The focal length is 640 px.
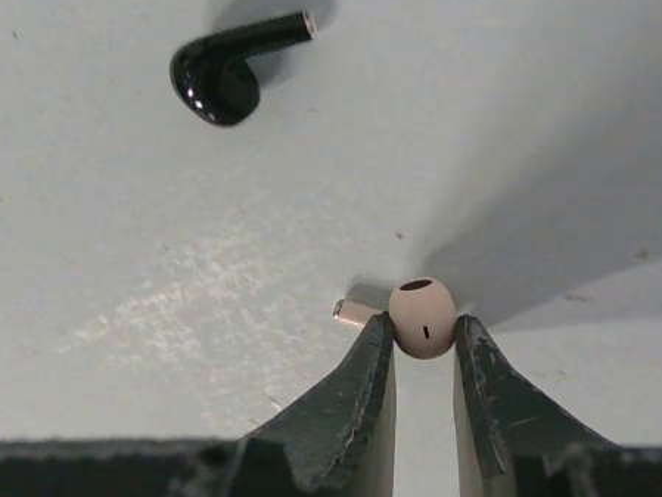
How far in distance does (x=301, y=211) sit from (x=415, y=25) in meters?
0.05

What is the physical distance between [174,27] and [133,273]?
71mm

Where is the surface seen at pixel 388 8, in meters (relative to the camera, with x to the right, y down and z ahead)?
(0.011, -0.046, 0.122)

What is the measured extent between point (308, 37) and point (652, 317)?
3.69 inches

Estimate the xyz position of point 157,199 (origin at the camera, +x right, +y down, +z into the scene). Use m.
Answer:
(-0.042, -0.012, 0.167)

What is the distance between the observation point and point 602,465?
0.03 metres

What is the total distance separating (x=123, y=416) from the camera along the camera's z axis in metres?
0.22

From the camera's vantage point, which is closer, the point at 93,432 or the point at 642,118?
the point at 642,118

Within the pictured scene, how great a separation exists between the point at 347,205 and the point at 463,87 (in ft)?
0.13

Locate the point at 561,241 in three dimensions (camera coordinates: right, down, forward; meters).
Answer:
(0.049, -0.002, 0.131)

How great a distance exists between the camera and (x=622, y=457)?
0.03 metres

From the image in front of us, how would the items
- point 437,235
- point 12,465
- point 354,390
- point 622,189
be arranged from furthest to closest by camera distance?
point 437,235 → point 622,189 → point 354,390 → point 12,465

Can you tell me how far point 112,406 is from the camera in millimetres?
217

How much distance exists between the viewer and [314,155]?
0.14 metres

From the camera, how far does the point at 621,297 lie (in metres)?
0.13

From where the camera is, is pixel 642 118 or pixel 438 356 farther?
pixel 438 356

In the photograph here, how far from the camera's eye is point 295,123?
0.464 feet

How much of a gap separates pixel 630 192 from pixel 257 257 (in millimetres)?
90

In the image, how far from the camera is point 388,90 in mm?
130

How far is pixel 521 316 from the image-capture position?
14.3 cm

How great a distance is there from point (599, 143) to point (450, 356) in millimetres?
65

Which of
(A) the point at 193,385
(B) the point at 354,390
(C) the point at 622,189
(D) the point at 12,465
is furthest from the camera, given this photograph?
(A) the point at 193,385

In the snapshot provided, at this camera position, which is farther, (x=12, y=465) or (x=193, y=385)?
(x=193, y=385)
